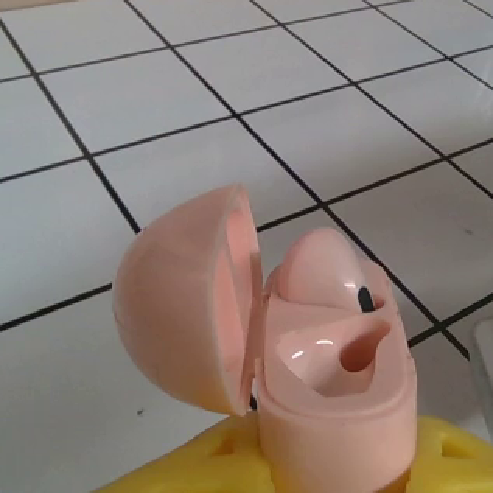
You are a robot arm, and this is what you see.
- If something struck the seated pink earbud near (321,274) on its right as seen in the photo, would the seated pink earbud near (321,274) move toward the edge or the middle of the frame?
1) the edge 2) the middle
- 2
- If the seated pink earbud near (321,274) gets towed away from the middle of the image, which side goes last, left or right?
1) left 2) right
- 1
